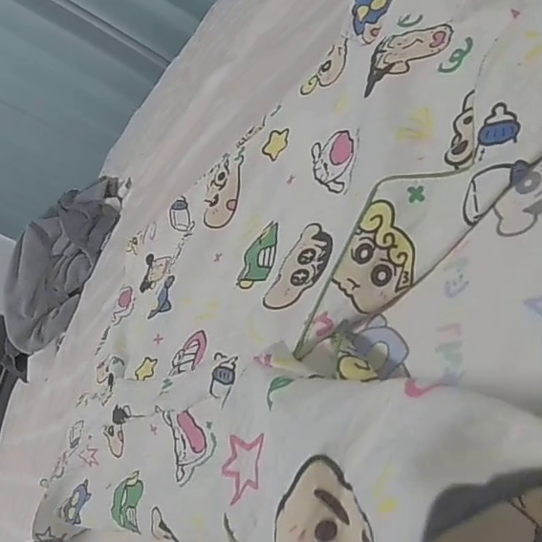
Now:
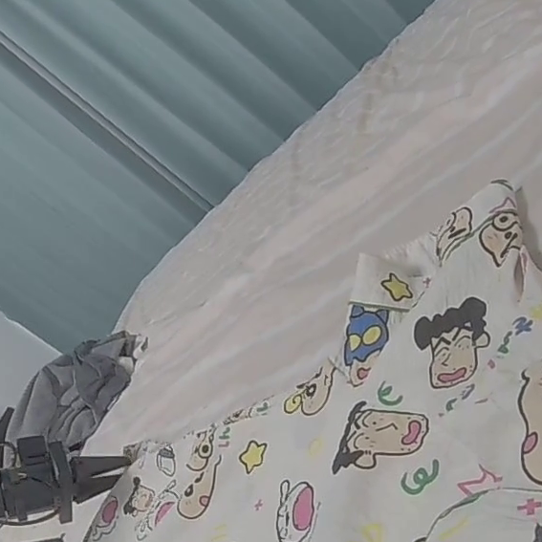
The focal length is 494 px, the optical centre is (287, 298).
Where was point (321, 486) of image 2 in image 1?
[356, 121]
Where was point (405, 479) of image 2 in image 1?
[442, 65]
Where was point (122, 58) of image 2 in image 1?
out of view
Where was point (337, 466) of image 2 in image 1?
[370, 87]
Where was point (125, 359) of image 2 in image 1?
[111, 199]
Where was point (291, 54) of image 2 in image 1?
out of view
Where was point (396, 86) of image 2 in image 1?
out of view
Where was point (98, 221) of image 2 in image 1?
[56, 101]
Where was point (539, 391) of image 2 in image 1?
out of view
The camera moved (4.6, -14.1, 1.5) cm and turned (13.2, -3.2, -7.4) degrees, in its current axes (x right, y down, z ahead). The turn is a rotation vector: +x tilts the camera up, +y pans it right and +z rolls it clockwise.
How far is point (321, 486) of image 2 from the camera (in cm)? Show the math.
Match in image 1: (356, 121)
Lens distortion: too large to triangulate
Depth ≈ 27.8 cm
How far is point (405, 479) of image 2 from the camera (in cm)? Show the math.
Match in image 1: (442, 65)
Lens distortion: too large to triangulate
Depth ≈ 23.3 cm
